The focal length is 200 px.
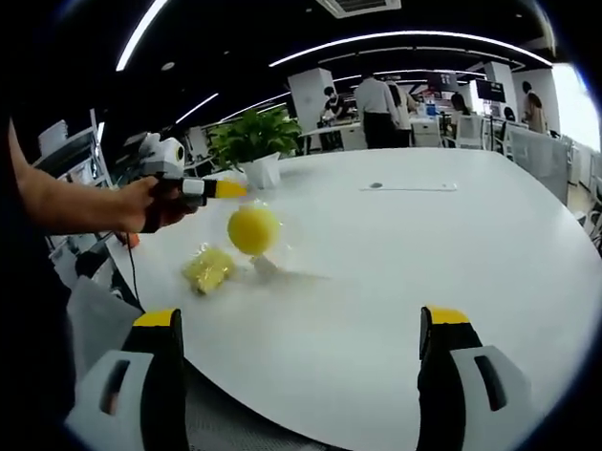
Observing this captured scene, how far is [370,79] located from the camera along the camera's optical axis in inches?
72.53

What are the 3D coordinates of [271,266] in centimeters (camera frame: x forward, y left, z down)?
(36.6, 5.4, 7.5)

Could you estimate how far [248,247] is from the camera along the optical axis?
299 mm

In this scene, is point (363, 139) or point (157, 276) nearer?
point (157, 276)

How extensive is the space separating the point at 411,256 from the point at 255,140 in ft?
1.949

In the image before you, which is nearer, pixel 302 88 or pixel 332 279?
pixel 332 279

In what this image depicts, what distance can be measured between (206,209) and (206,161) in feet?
16.870

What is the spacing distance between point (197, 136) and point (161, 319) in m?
6.745

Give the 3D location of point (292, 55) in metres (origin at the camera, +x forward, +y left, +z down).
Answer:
(3.123, 0.173, -3.574)

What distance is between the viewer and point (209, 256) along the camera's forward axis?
1.185 ft

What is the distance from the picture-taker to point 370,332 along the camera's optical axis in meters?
0.205

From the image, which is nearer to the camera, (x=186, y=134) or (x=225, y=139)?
(x=225, y=139)

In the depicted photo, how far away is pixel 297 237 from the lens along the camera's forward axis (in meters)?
0.429

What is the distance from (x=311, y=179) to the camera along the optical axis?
0.762 metres

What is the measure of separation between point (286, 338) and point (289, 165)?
3.228 ft

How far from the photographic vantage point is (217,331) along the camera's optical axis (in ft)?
0.834

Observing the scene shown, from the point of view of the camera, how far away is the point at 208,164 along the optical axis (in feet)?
16.849
